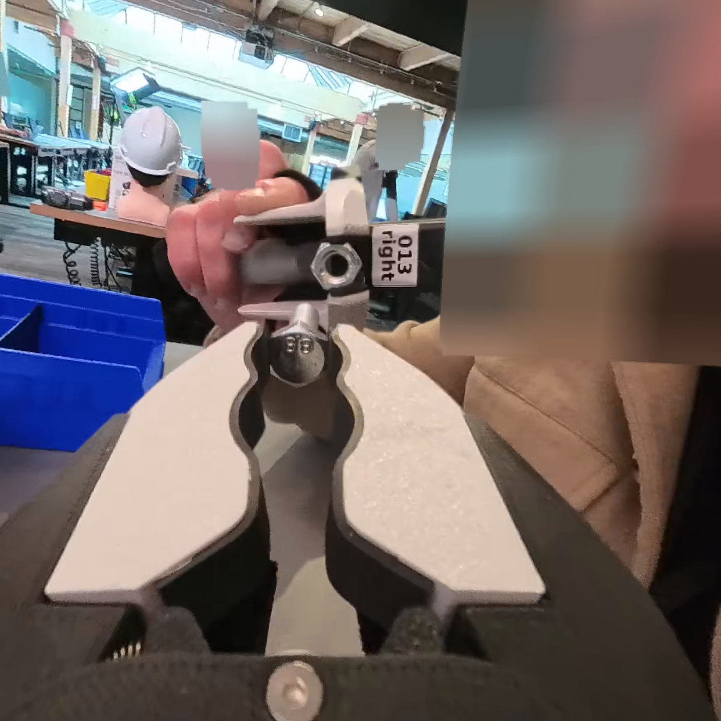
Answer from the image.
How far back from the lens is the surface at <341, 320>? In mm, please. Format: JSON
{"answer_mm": 187}
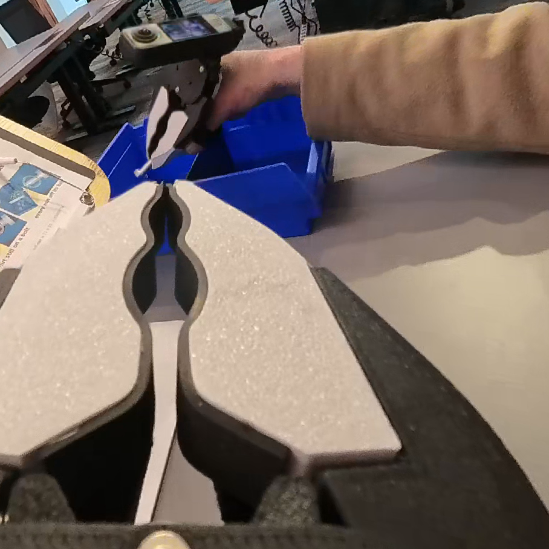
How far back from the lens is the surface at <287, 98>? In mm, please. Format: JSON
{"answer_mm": 630}
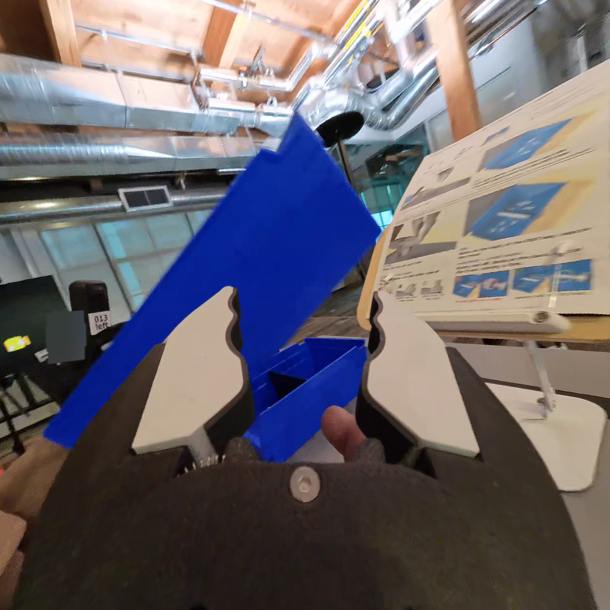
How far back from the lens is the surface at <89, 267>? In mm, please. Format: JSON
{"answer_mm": 4270}
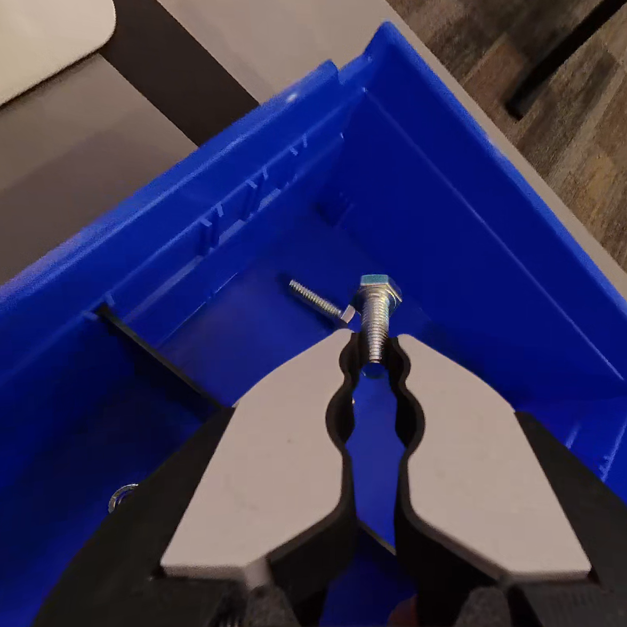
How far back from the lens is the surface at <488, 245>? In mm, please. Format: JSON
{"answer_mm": 201}
